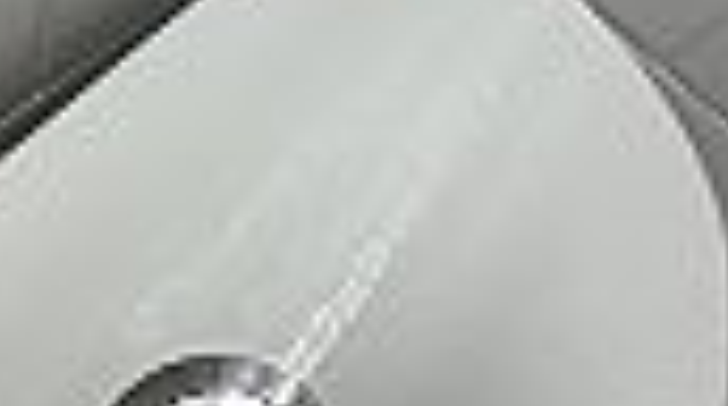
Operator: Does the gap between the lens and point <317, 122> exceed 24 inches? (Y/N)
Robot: N.
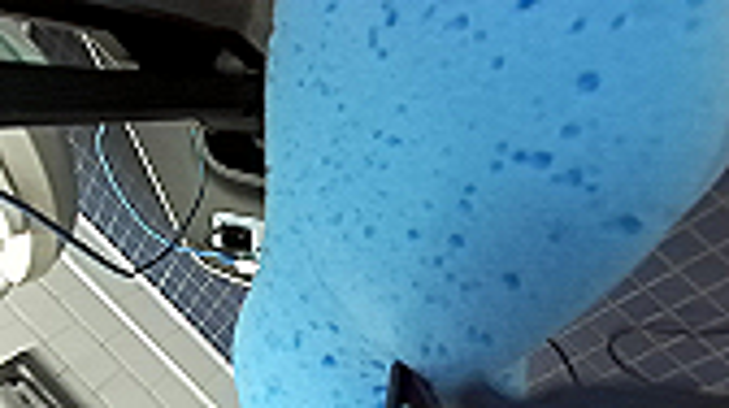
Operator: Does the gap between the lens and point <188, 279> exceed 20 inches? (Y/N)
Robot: Y.
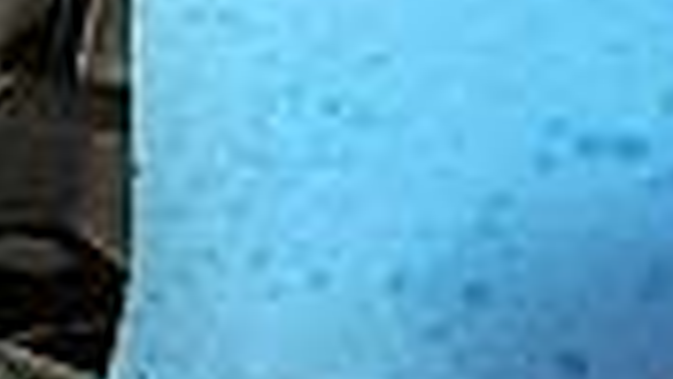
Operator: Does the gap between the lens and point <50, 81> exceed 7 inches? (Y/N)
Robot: Y.
